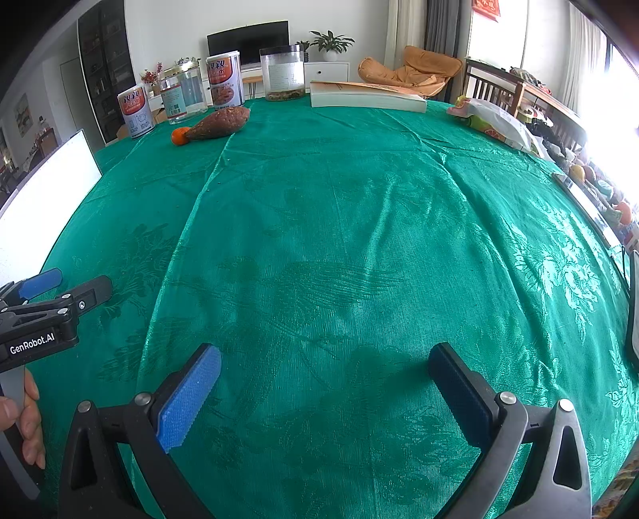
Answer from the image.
### Does the spot at 159,155 fall at a range of less than 50 cm from the camera? Return a boolean.
True

### Looking from the camera, how much further away is the spot at 368,69 than the spot at 230,159?
113.6 cm.

### How far away from the viewer does the spot at 313,334 sit?
12.1 cm.

### Where along the depth axis is the spot at 281,373, counting from the camera?
10.9 cm.

### depth from camera for the spot at 371,85
37.7 cm.

### What distance separates the spot at 131,216 from the camera?
18.6 cm.

### Can you estimate how far the spot at 371,85 is from the spot at 281,373?
51.7 cm.

